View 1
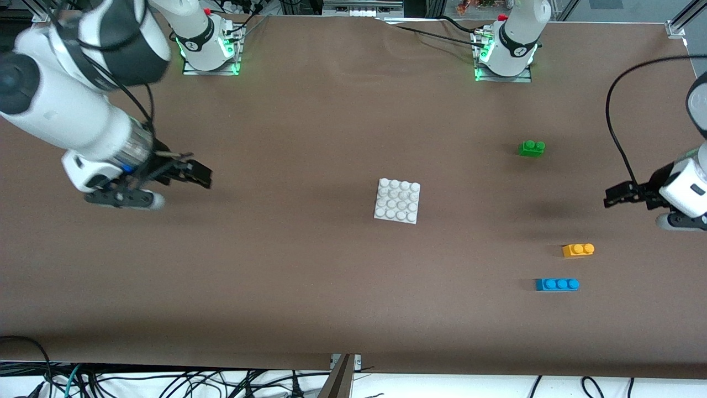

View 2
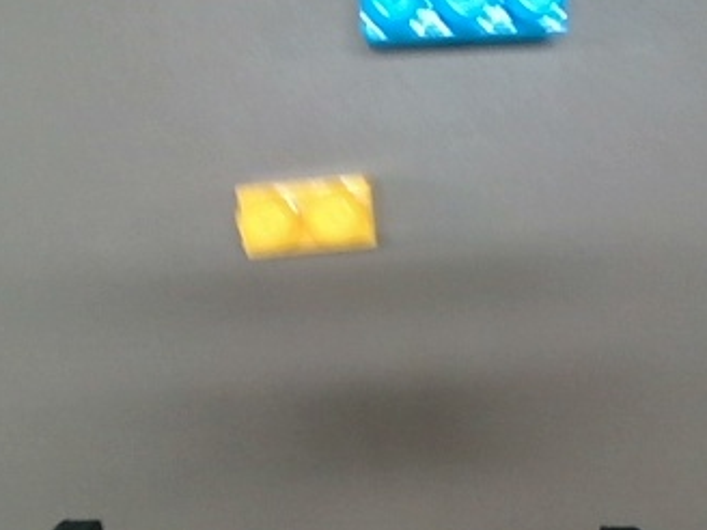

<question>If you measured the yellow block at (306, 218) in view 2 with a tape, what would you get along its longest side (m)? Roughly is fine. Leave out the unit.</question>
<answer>0.07</answer>
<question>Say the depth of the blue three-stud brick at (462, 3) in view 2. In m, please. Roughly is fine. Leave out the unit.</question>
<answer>0.38</answer>
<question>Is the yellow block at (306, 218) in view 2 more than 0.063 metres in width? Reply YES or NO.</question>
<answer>NO.</answer>
